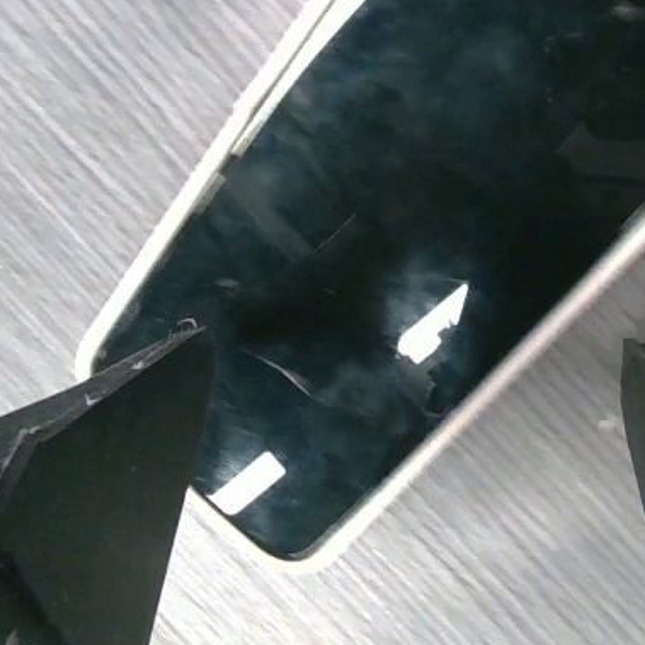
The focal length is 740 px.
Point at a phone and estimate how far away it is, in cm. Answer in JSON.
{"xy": [501, 101], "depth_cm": 13.4}
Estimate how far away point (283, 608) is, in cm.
19.1
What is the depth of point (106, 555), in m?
0.104
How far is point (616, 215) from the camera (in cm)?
13.4
